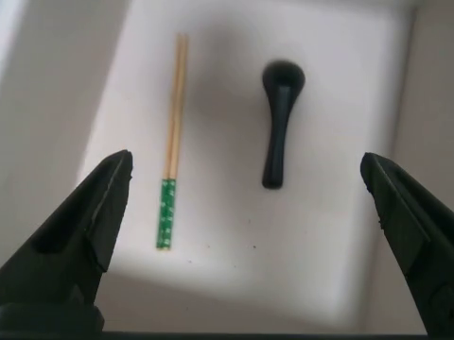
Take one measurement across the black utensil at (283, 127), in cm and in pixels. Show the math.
Real size ~ 13.6 cm
Opposite edges: (283, 180), (284, 61)
Apparent size = sqrt((284 - 283)**2 + (180 - 61)**2) = 119 px
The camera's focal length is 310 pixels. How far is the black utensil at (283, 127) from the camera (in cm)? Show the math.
Depth = focal length * real size / apparent size = 310 * 13.6 / 119 = 35.4 cm
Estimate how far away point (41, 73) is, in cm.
24.4
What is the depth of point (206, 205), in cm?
33.1
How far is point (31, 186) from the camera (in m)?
0.262
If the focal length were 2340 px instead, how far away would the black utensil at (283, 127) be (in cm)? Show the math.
Depth = focal length * real size / apparent size = 2340 * 13.6 / 119 = 267.4 cm
